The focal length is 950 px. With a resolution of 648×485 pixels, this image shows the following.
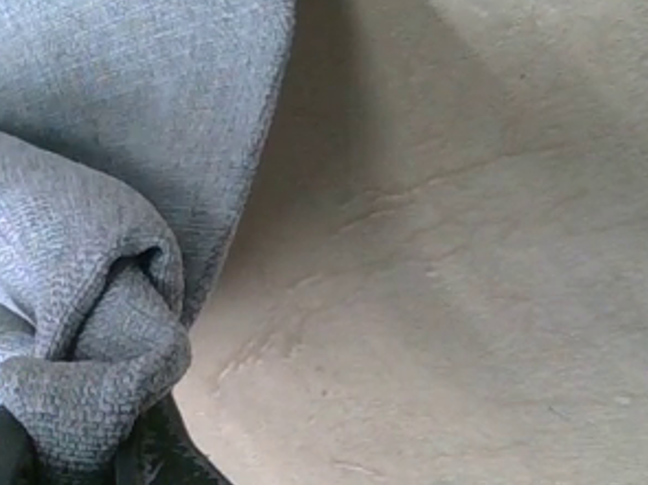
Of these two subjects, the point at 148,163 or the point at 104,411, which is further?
the point at 148,163

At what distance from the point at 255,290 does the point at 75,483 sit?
100 mm

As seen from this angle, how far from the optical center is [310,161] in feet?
0.58

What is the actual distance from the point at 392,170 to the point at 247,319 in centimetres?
6.1

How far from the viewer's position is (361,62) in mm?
160

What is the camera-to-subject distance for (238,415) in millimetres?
231

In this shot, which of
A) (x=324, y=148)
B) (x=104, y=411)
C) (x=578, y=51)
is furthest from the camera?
(x=324, y=148)

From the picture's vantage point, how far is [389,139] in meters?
0.16

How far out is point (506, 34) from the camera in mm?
143

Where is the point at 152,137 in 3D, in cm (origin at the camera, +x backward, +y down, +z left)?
(-18.7, -2.1, 3.5)

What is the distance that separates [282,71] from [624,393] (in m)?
0.08

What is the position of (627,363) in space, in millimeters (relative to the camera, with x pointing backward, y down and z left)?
(-158, 19, -46)

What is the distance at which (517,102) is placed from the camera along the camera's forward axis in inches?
5.79

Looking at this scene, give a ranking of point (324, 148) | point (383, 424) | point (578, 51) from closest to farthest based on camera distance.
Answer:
point (578, 51), point (324, 148), point (383, 424)

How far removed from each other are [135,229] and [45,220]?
2.6 centimetres

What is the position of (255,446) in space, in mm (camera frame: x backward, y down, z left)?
(-234, 50, 18)

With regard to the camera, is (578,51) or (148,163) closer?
(578,51)

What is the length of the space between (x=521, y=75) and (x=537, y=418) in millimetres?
63

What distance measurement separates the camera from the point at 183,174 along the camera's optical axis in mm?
181

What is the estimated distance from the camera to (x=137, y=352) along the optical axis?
0.418 feet

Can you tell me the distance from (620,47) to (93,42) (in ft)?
0.34

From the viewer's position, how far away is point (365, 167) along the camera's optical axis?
17.1 cm

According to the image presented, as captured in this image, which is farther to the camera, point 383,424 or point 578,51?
point 383,424
